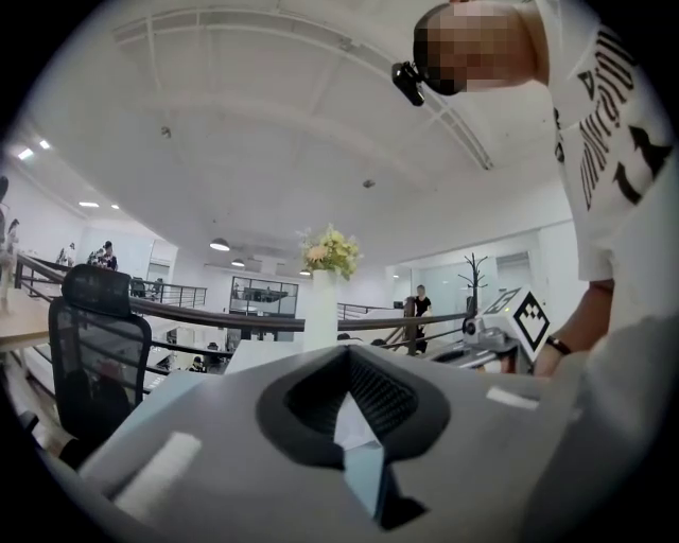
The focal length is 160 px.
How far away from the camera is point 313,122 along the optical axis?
1.827 m

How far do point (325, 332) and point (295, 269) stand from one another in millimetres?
5737

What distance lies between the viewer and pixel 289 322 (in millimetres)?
910

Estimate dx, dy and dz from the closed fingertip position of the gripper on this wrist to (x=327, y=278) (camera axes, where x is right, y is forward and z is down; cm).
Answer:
(-4.8, 31.9, -2.8)

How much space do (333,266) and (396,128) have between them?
8.755ft

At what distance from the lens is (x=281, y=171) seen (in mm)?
2629

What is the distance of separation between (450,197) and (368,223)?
2151 mm

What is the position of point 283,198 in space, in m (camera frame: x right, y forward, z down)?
(-1.310, 3.315, -1.580)

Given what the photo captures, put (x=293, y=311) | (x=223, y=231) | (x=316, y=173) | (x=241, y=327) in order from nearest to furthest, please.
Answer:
1. (x=241, y=327)
2. (x=316, y=173)
3. (x=223, y=231)
4. (x=293, y=311)

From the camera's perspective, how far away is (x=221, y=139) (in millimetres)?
1804

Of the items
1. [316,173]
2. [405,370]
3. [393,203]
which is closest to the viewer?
[405,370]

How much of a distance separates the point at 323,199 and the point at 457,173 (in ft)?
9.389

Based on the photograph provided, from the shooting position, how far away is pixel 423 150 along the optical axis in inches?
84.33

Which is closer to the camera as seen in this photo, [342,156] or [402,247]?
[342,156]

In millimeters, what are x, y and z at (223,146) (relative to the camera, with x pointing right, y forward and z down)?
(-2014, 1944, -2076)

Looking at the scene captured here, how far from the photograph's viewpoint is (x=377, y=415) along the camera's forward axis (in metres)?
0.067

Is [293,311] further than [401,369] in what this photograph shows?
Yes

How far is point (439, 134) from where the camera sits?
1.799 metres

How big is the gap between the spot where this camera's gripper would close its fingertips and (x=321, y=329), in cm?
32.1

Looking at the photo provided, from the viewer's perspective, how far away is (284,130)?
1910 millimetres

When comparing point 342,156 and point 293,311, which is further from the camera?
point 293,311

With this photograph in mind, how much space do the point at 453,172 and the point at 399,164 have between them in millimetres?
1119

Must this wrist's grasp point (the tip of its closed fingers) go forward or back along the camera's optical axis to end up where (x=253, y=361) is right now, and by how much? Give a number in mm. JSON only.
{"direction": "forward", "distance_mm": 200}

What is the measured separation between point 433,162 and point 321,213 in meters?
2.665

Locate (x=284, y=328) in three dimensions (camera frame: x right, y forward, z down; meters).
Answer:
(-0.338, 0.885, 0.351)

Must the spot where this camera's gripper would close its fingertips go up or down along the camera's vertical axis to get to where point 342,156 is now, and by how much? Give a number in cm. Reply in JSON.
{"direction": "up", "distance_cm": 197.6}

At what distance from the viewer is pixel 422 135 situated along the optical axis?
189.1 cm
